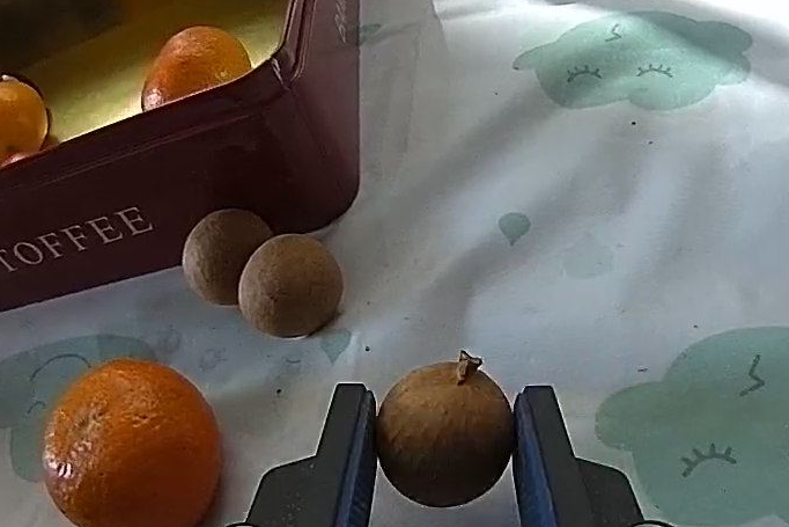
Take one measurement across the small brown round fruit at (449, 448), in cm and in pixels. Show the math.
Physical span ≈ 2.4 cm
Endpoints: (420, 367), (468, 500)
Apparent span = √((468 − 420)² + (500 − 367)²) = 141 px
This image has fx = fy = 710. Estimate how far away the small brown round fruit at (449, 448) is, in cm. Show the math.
Depth = focal length × physical span ÷ apparent span = 710 × 2.4 ÷ 141 = 12.1 cm
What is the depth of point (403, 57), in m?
0.238
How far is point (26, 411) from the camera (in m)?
0.175
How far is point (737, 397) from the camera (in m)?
0.131
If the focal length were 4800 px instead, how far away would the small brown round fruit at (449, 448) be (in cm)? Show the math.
Depth = focal length × physical span ÷ apparent span = 4800 × 2.4 ÷ 141 = 81.7 cm
